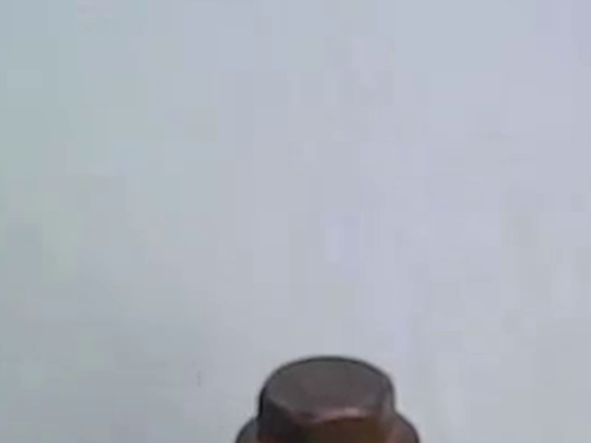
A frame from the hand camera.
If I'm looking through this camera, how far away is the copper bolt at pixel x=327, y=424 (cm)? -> 10.6 cm.
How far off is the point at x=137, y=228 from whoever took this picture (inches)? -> 11.0 in.
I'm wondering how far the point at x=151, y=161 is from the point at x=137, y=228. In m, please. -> 0.022 m.
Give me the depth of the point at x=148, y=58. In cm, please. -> 31.0 cm.
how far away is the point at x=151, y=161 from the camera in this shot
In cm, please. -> 29.0 cm.
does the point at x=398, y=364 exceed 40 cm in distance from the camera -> Nope.
